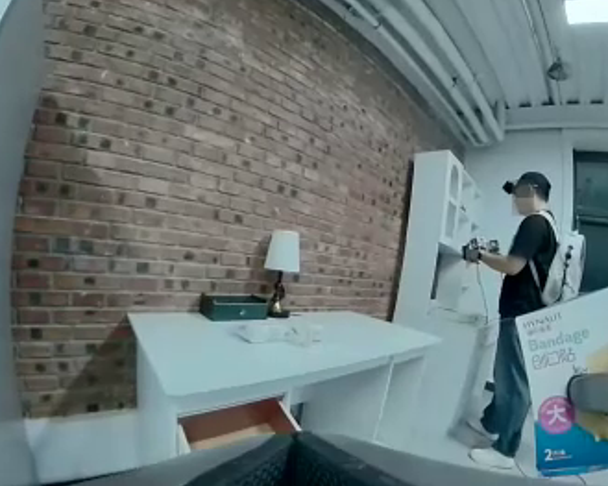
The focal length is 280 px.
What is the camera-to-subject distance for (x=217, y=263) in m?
1.177

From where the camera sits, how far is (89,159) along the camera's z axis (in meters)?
0.833

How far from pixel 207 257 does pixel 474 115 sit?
2855 mm

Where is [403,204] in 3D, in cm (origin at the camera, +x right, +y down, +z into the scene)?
(80.5, -32.9, 223.9)

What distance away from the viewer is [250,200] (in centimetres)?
128.7

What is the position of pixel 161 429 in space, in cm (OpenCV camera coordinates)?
(-36.3, 45.9, 55.3)

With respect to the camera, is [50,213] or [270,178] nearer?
[50,213]

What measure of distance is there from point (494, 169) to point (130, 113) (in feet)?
12.310

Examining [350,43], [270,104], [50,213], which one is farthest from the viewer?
[350,43]

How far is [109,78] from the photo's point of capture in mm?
860

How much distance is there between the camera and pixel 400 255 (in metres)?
2.243

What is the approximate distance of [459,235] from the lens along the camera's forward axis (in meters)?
2.282

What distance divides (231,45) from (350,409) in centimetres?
179.3

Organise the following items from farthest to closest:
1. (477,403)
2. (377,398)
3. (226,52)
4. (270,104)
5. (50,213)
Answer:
(477,403), (270,104), (226,52), (377,398), (50,213)

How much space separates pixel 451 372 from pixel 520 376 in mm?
483

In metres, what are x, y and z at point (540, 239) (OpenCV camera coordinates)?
(1.244, -0.070, 1.247)

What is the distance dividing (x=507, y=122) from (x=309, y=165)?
3.040 metres

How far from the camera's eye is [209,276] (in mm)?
1152

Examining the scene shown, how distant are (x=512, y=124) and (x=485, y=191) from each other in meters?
0.895

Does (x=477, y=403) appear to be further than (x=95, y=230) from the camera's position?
Yes

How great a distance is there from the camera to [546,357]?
17.1cm

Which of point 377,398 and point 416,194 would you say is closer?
point 377,398

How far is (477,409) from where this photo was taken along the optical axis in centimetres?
200.8
